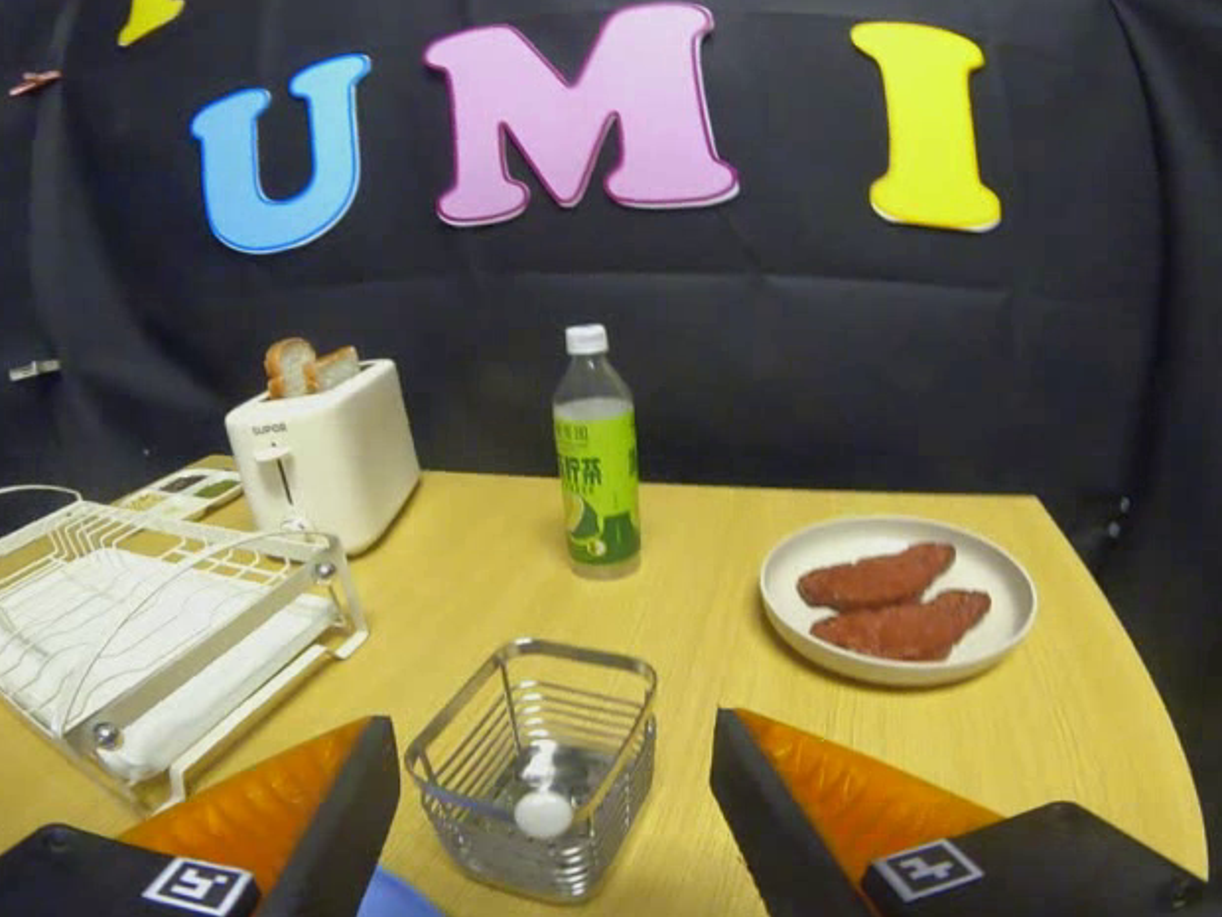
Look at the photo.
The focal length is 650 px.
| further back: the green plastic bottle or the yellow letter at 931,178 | The yellow letter |
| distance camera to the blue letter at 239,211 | 75 centimetres |
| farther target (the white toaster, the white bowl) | The white toaster |
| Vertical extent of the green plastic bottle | 21 centimetres |
